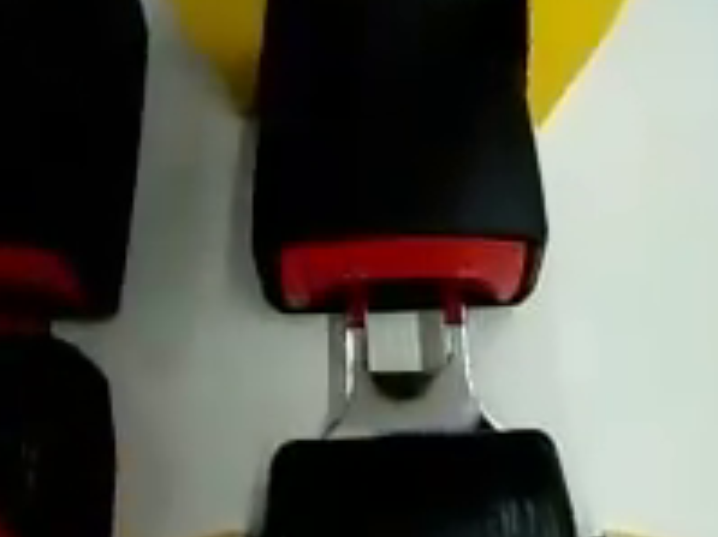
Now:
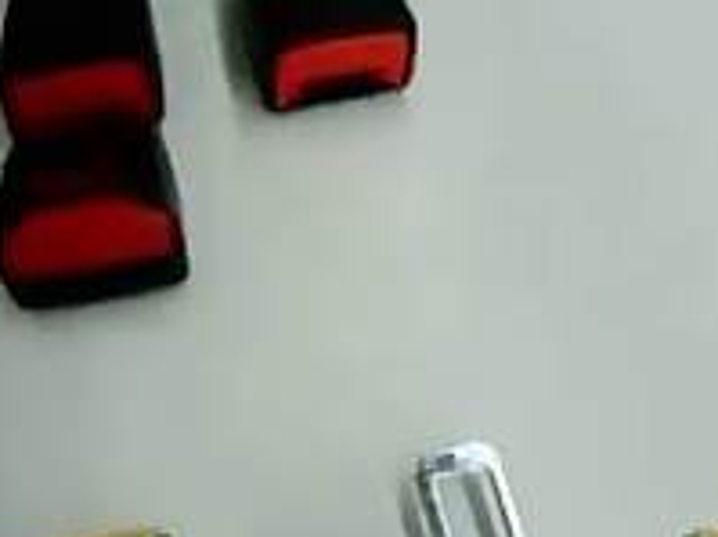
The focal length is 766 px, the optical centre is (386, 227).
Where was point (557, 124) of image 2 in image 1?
out of view
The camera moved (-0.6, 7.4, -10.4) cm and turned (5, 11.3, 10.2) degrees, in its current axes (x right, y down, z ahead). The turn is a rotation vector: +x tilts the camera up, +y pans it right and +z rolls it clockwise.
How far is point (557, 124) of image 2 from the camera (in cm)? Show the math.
Match in image 1: out of view, so can't triangulate
Depth: about 27.0 cm
